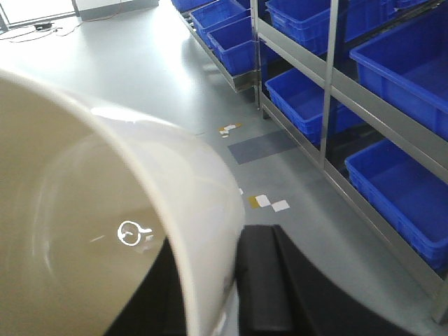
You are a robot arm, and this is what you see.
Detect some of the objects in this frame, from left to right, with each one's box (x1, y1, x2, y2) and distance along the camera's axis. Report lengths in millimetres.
gray metal shelf rack: [179, 11, 256, 93]; 2011 mm
blue plastic bin: [190, 0, 250, 48]; 2556 mm
blue plastic bin: [208, 17, 279, 76]; 2203 mm
gray metal shelf rack: [251, 0, 448, 323]; 884 mm
blue plastic bin: [266, 0, 396, 55]; 1272 mm
blue plastic bin: [266, 69, 363, 145]; 1796 mm
blue plastic bin: [346, 140, 448, 270]; 1192 mm
blue plastic bin: [350, 3, 448, 140]; 1081 mm

